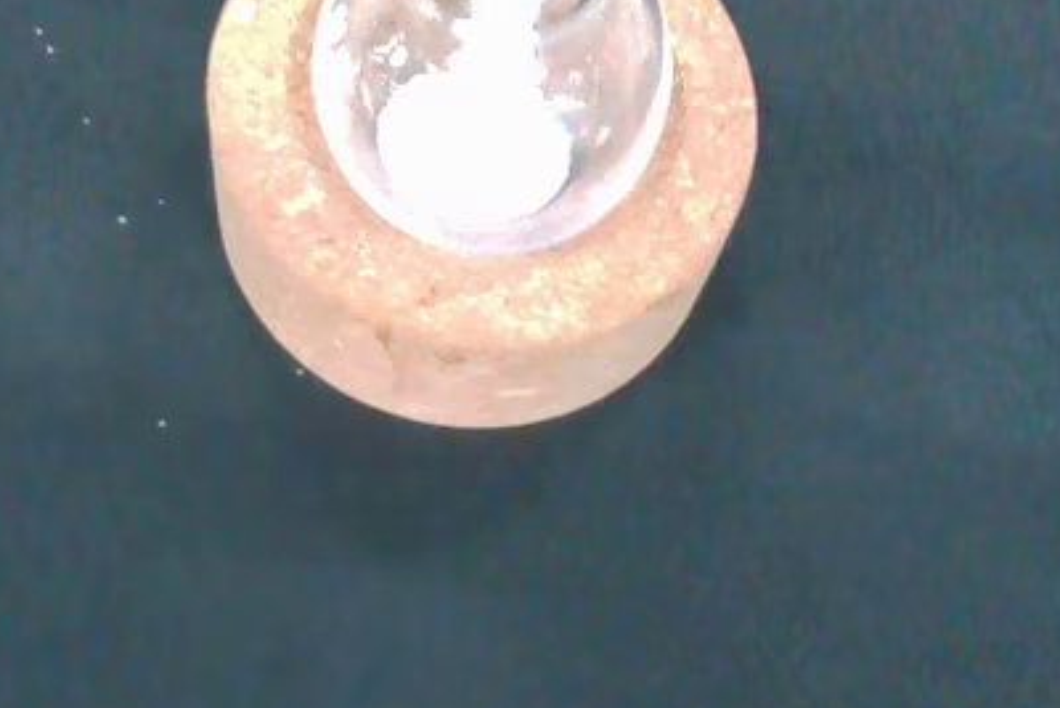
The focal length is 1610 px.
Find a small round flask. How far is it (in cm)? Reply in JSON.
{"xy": [491, 70], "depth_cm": 21.5}
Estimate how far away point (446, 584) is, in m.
0.238
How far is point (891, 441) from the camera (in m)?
0.255
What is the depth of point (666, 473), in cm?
24.8
